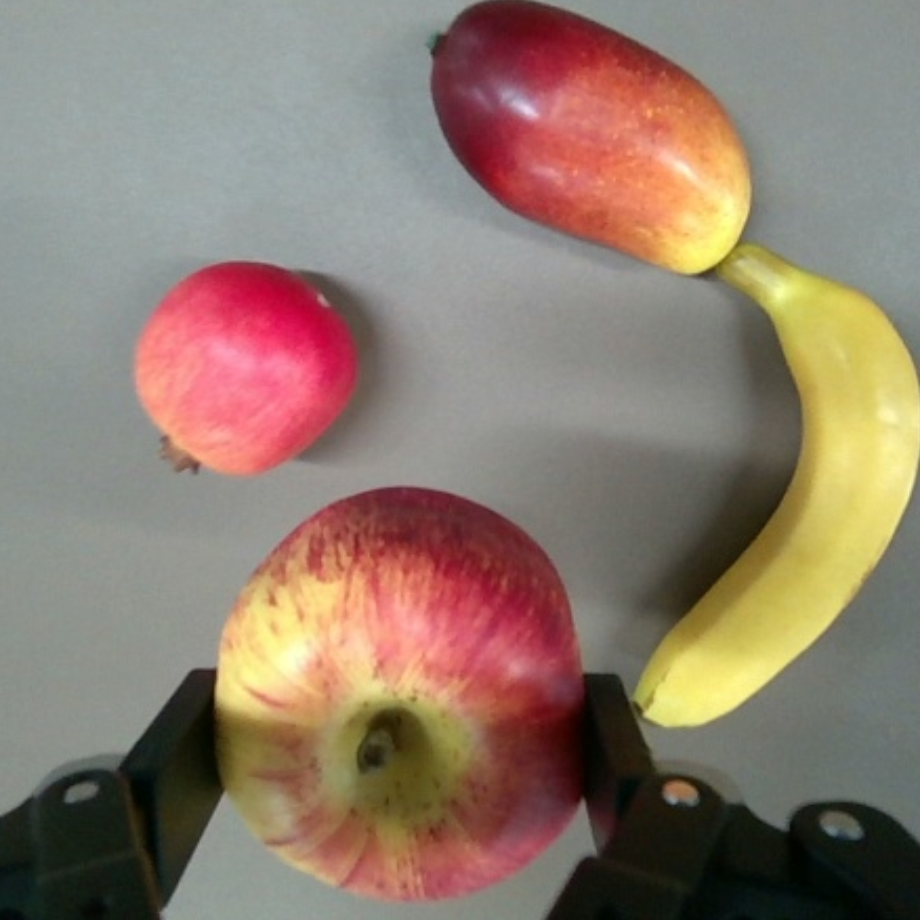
- Is the uniformly red fruit located at (244, 358) to the left or right of the apple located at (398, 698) in the image?
= left
- Relative to the photo, should the uniformly red fruit located at (244, 358) be pushed down or up so it arrives at the apple?
= down
- Suppose the fingers open to 5 cm. Is the uniformly red fruit located at (244, 358) too wide to slip between them? True or false?
= True
- To put the apple where the curved banana is, should it go right or left in the photo?
= right
